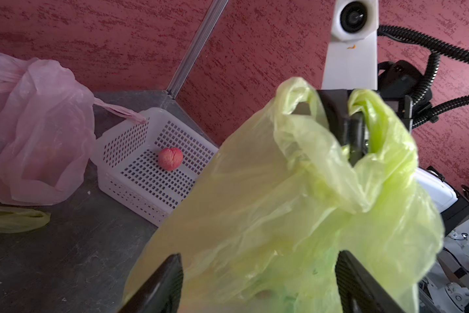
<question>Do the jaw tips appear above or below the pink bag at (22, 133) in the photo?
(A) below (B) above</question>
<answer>A</answer>
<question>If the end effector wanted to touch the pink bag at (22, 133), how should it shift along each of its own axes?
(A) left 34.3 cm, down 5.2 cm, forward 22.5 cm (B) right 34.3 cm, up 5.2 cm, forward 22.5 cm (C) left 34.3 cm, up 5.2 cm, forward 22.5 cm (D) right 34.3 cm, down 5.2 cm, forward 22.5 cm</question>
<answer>A</answer>
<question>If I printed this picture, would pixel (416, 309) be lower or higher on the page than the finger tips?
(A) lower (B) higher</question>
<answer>A</answer>
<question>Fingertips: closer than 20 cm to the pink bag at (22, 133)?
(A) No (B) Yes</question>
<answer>A</answer>
